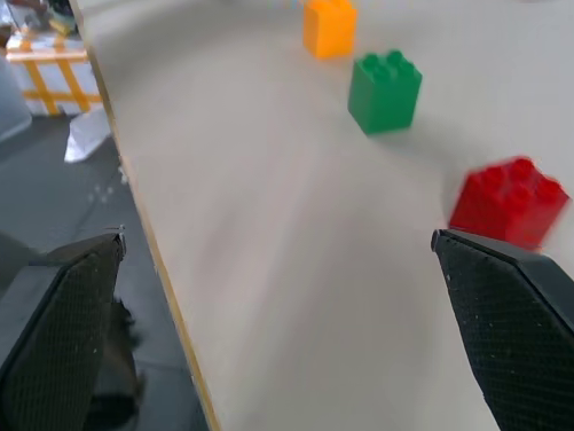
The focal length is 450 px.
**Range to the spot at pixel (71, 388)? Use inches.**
The estimated depth of the spot at pixel (71, 388) from the camera is 2.8in.

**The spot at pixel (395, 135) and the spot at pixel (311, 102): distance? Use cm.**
Straight-line distance, the spot at pixel (395, 135) to the spot at pixel (311, 102): 6.4cm.

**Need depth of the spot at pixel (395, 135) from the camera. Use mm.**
In this image, the depth of the spot at pixel (395, 135) is roughly 286mm.

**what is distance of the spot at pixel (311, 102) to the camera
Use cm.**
The spot at pixel (311, 102) appears at a camera distance of 31.3cm.

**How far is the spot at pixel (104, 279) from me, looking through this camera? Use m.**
The distance between the lens and the spot at pixel (104, 279) is 0.089m.

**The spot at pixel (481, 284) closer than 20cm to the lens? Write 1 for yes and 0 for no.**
1

